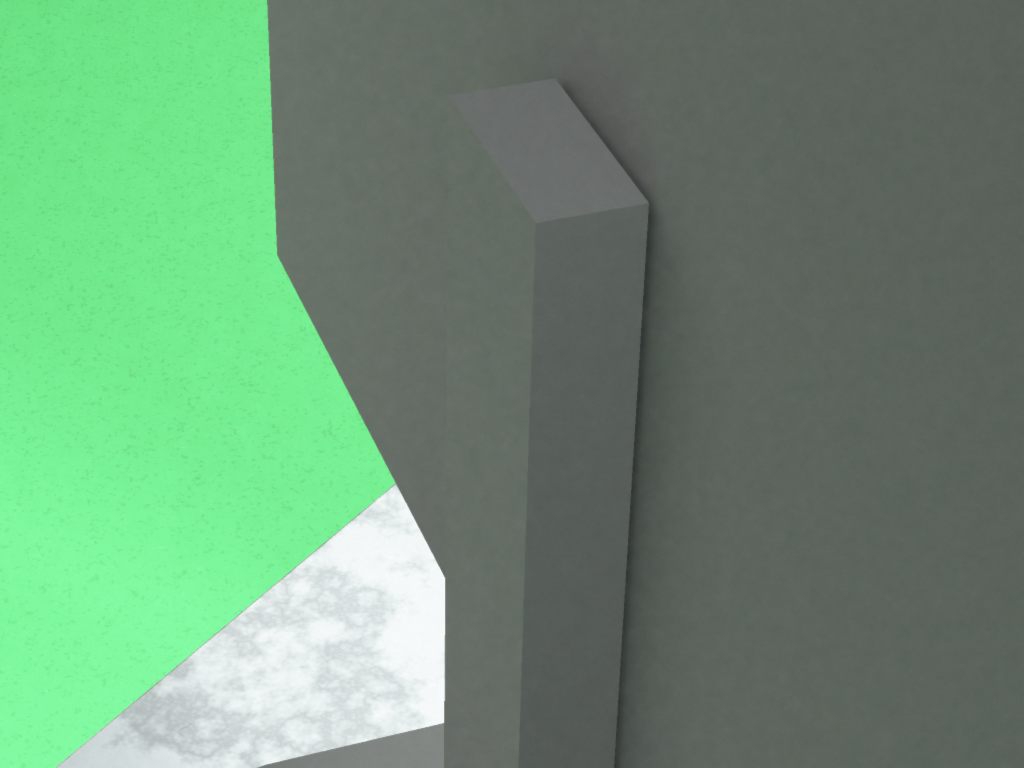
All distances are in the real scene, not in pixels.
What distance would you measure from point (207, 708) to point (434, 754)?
0.258 ft

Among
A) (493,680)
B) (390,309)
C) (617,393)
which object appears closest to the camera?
(617,393)

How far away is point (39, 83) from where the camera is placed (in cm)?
241.3

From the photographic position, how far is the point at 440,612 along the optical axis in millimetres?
848

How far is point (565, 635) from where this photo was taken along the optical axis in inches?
23.32

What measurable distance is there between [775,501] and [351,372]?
0.336 m

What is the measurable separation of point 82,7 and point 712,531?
2097 mm

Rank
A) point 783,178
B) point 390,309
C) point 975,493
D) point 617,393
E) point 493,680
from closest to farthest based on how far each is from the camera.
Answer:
point 975,493
point 783,178
point 617,393
point 493,680
point 390,309

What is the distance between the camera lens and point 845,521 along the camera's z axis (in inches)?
18.40

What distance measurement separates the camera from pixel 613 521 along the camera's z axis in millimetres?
577

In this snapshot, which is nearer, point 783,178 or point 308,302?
point 783,178

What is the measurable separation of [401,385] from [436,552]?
0.166 feet

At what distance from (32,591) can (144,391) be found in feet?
0.815

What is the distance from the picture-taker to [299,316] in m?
2.110

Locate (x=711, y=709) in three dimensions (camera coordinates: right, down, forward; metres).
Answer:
(0.043, 0.071, 0.554)

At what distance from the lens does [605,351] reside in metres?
0.548

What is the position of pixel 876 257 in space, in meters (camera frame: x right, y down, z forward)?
(0.062, -0.021, 0.434)

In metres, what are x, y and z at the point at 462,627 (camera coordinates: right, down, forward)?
(-0.012, 0.061, 0.638)

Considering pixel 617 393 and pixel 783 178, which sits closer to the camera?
pixel 783 178

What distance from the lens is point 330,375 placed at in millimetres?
2044

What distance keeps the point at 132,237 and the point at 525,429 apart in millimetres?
1684

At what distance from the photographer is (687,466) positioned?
54.0 centimetres

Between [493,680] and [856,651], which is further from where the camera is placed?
[493,680]
